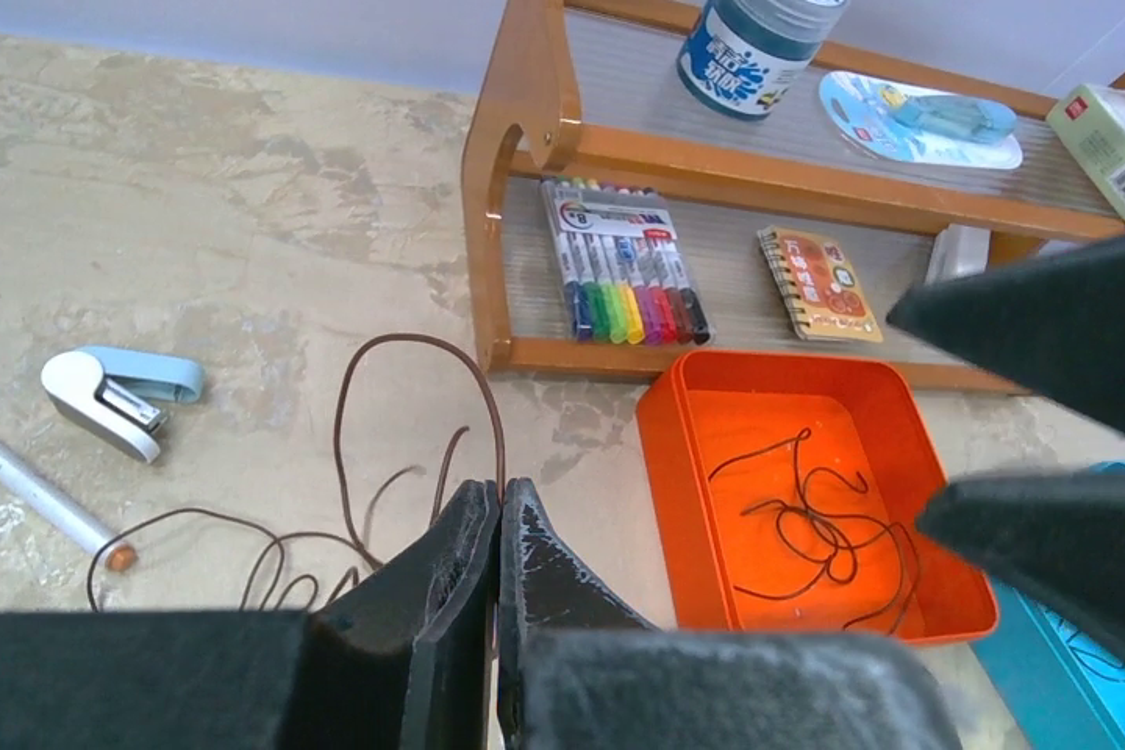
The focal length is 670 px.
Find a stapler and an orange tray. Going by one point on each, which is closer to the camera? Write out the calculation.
Stapler: pixel (100, 382), depth ≈ 33.0 cm
Orange tray: pixel (732, 402), depth ≈ 48.0 cm
Depths: 33.0 < 48.0
Closer to the camera: stapler
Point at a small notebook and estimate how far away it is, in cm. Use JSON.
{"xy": [817, 285], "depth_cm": 53.0}
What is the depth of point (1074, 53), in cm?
65.7
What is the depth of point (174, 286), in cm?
39.5
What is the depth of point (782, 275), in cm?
52.2
